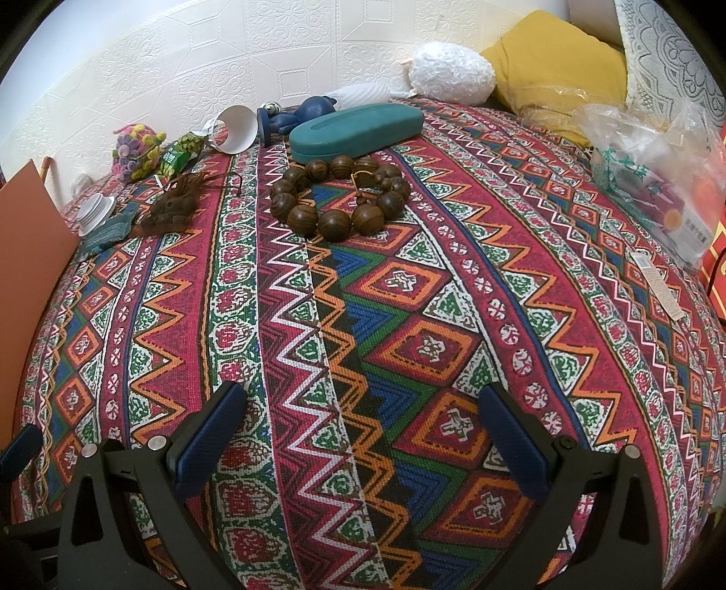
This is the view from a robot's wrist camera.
Query: What's the distance between the spot at [545, 124] and the spot at [202, 208]? (Unit: meters)
Result: 0.579m
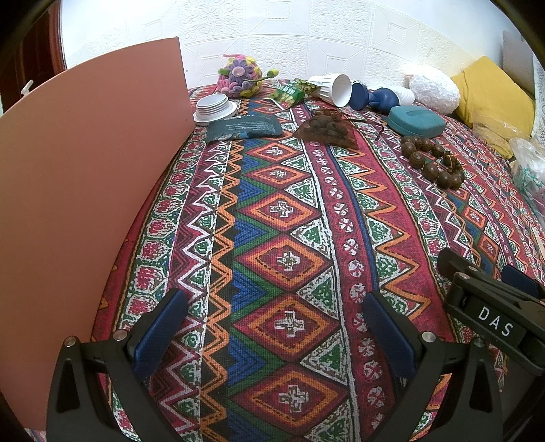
Query: What's the distance between the spot at [388, 231] and the spot at [174, 129]? (Unit: meters)
Result: 0.237m
